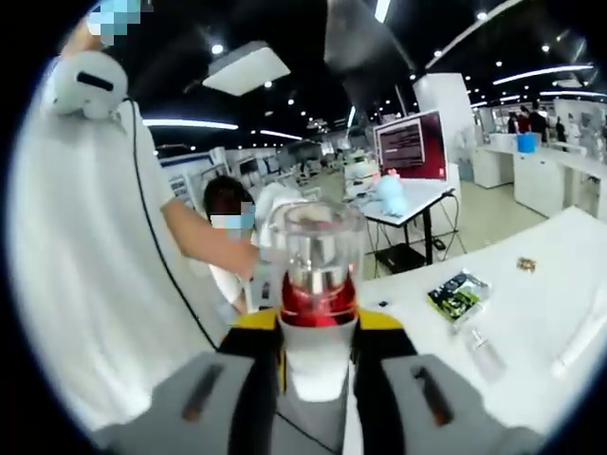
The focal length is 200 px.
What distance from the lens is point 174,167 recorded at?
4.007 m

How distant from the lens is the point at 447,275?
0.430m

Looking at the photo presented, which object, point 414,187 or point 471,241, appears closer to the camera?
point 414,187

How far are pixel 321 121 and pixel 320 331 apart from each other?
5225mm

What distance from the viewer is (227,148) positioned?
4.950 metres

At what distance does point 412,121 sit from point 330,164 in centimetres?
451.0

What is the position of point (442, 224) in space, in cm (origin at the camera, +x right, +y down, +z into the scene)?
(136.5, 2.6, 186.0)

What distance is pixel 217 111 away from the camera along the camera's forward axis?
330.7cm

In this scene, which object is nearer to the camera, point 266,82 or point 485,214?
point 485,214

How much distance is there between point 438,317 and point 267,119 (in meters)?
5.426

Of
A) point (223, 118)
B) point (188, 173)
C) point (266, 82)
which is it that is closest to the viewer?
point (266, 82)

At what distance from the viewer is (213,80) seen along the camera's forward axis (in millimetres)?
1821

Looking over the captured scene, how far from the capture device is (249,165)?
5.083 m

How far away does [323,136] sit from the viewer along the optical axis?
15.470 feet

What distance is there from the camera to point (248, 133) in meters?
4.855

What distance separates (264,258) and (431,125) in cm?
60.7

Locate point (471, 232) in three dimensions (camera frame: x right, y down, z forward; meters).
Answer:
(1.731, 0.122, 1.729)
